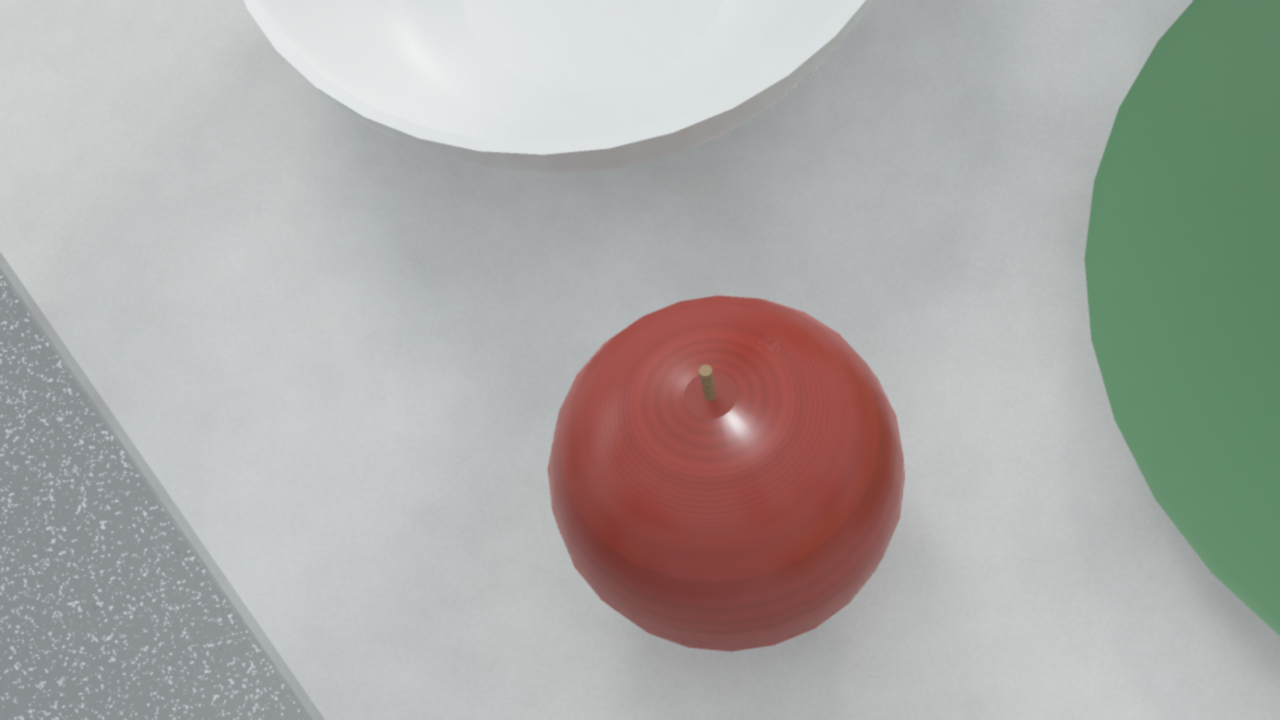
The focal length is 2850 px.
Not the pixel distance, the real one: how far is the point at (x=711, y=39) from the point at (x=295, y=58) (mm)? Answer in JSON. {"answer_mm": 103}
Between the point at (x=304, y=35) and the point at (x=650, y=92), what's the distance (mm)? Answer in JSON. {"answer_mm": 81}
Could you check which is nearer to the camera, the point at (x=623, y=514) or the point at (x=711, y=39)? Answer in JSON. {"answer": "point at (x=623, y=514)"}
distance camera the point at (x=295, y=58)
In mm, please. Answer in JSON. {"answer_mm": 622}
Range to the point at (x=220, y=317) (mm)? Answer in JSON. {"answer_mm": 652}
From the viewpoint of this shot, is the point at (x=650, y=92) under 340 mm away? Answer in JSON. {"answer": false}
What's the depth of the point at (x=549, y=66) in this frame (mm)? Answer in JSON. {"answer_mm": 670}
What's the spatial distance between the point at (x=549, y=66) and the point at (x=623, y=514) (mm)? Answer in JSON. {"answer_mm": 155}
